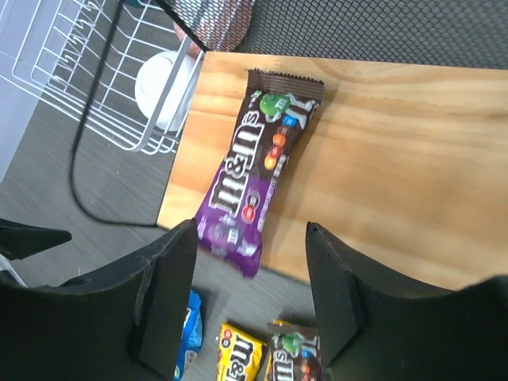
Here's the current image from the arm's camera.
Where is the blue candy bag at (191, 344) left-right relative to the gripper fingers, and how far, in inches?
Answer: 3.1 left
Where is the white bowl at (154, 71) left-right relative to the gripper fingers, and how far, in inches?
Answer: 5.1 left
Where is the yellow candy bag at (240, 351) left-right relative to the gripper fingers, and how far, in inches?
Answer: 0.6 left
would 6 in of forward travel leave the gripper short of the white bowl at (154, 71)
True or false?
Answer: True.
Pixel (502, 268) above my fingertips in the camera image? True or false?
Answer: False.
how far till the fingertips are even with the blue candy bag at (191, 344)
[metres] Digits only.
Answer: 0.021
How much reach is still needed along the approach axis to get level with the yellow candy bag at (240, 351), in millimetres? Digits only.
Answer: 7
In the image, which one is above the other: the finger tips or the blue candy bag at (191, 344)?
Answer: The finger tips.
